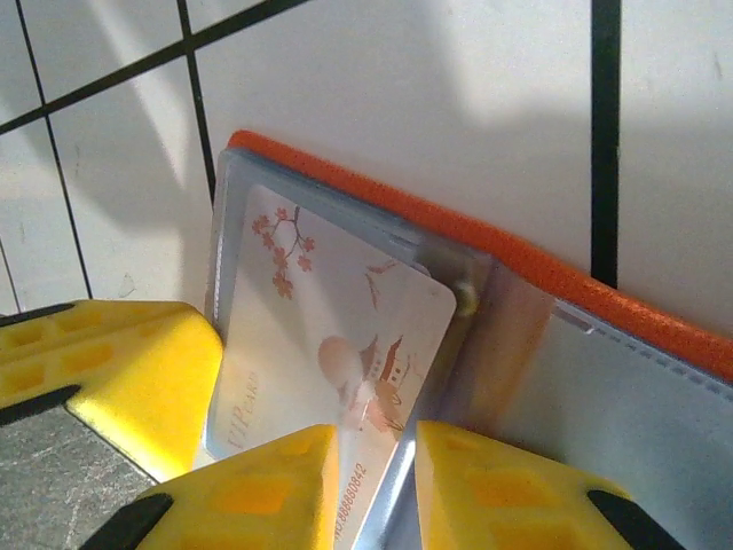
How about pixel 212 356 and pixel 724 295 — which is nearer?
pixel 724 295

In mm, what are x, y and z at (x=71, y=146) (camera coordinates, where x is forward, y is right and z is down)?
(173, -114, -52)

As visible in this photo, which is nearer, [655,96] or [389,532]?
[655,96]

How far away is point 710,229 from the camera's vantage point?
0.210ft

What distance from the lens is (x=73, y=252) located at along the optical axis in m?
0.195

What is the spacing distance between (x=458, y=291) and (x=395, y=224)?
1.9 cm

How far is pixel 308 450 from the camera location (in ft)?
0.253

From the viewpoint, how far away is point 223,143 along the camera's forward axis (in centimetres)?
12.0

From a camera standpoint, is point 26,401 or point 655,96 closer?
point 655,96

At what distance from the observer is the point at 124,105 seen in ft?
0.474

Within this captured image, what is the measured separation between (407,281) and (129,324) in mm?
72

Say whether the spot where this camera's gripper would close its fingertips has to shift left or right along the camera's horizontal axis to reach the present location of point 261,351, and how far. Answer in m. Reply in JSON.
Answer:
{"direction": "left", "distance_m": 0.029}

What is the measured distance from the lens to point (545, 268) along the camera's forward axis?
77mm

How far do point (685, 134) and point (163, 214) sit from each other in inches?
5.46

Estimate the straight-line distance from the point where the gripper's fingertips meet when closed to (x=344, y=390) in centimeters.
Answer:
1.4

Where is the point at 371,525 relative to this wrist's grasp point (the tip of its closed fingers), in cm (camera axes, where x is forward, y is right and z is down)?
(1.3, -0.1, 2.3)

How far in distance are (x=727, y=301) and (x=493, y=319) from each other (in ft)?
0.112

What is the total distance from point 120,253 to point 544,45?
0.519ft

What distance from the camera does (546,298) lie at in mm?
76

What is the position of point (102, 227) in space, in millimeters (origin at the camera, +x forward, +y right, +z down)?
(173, -102, -20)

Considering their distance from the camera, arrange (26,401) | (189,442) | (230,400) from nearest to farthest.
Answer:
(26,401) < (189,442) < (230,400)

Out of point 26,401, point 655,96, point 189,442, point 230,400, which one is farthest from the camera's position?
point 230,400

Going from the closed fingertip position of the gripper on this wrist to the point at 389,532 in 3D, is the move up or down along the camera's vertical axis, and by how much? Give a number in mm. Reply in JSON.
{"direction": "down", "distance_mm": 24}

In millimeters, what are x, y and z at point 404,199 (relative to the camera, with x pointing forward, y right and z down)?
(91, 8, -16)

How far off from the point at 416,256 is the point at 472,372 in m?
0.024

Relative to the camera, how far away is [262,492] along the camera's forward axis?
6.9 cm

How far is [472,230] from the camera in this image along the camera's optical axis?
8.3cm
